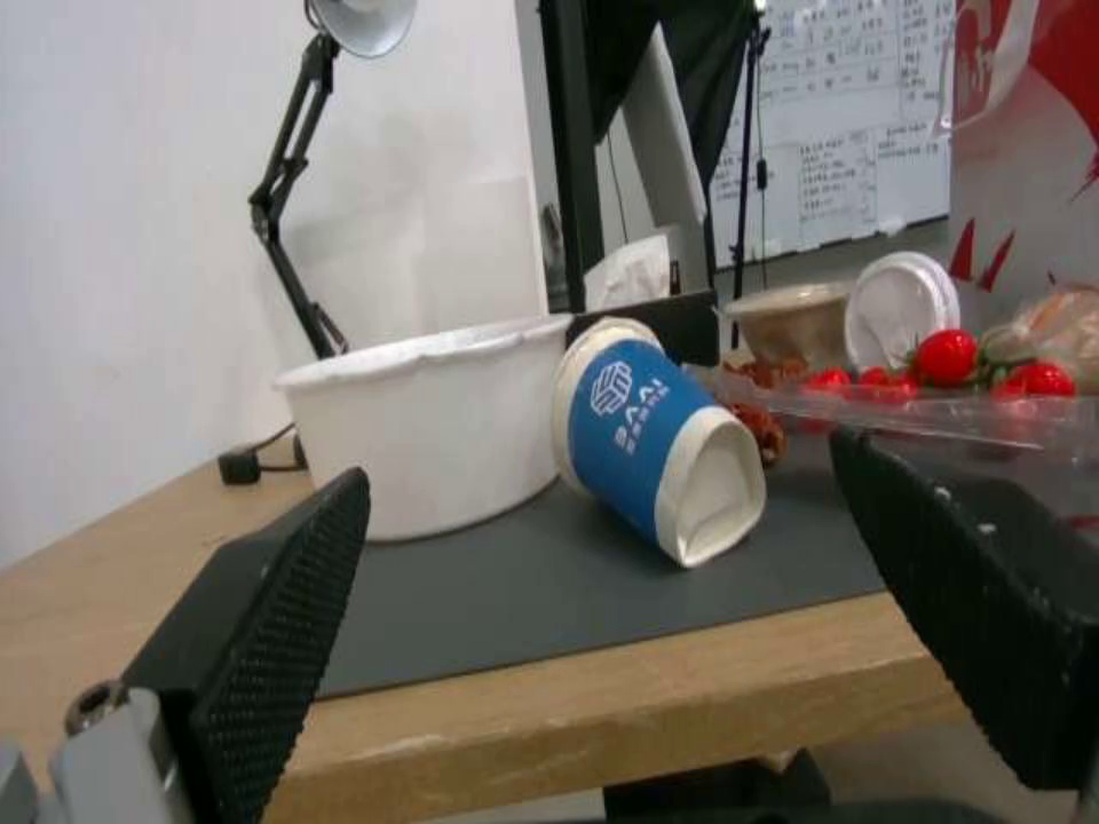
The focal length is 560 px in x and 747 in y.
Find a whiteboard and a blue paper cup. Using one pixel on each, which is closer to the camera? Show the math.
Whiteboard: pixel (848, 81), depth ≈ 246.1 cm
Blue paper cup: pixel (642, 442), depth ≈ 27.7 cm
Compare the depths: 27.7 < 246.1
Closer: blue paper cup
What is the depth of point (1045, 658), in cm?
6.9
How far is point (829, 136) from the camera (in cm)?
249.4
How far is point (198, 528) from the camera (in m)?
0.48
